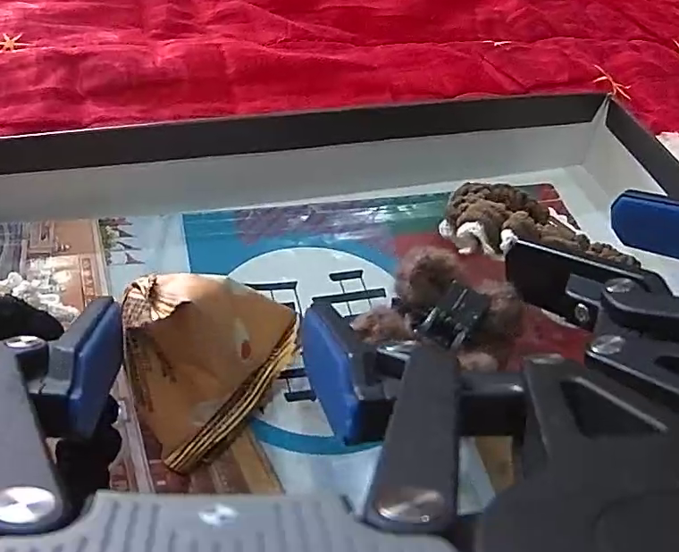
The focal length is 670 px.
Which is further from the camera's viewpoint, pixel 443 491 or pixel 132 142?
pixel 132 142

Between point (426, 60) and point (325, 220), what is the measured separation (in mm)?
155

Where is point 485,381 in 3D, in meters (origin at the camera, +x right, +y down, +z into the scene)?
(0.023, 0.017, 0.104)

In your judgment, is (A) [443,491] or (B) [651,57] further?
(B) [651,57]

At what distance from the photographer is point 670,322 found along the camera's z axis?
13.1 cm

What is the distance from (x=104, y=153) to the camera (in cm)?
21.2

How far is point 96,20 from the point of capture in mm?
322

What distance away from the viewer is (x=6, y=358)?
0.093 metres

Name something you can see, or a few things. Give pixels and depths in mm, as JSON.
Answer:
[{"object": "brown folded packet", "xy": [205, 358], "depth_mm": 166}, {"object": "shallow black-rimmed box", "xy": [227, 130], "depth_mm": 225}, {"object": "red teddy-bear cloth", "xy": [137, 41], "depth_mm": 311}, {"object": "fuzzy brown hair clip", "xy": [441, 305], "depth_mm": 188}]

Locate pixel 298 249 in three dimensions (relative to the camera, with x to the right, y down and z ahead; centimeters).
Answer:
(-1.4, -0.9, 23.0)

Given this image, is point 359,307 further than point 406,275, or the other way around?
point 359,307

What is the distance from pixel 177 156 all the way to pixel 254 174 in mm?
29

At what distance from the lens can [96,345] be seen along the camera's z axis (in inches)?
4.56

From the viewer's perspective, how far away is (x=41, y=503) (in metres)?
0.063

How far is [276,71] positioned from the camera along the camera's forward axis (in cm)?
30.9

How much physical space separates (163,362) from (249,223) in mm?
80

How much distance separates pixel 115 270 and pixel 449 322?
0.107m

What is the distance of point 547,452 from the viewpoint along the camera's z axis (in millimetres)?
78
